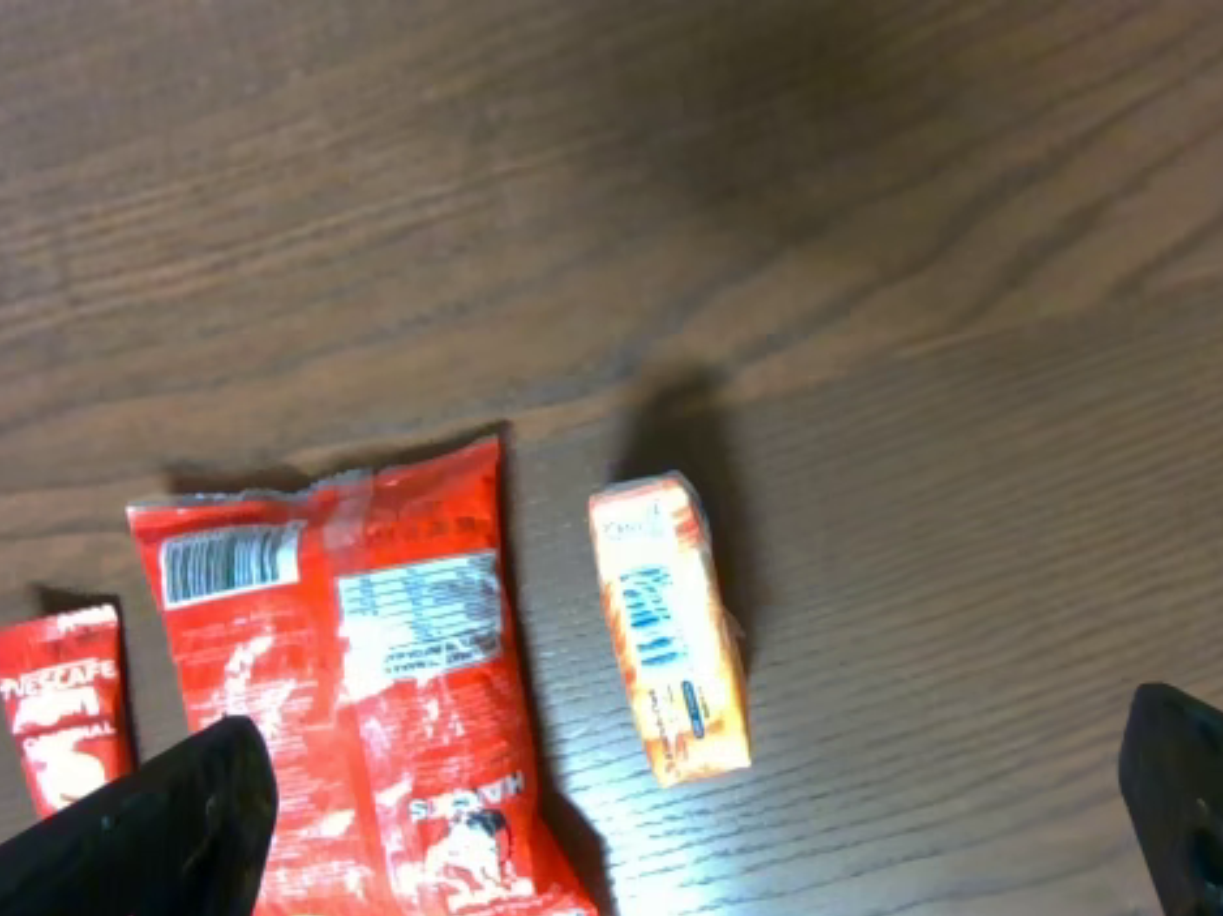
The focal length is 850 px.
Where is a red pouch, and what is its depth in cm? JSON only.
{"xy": [53, 656], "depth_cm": 25.8}
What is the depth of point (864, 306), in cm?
25.8
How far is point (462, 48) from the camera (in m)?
0.261
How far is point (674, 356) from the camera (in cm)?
25.9
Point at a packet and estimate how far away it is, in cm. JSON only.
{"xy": [663, 609], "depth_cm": 20.8}
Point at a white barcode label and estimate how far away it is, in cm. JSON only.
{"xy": [222, 562], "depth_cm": 23.5}
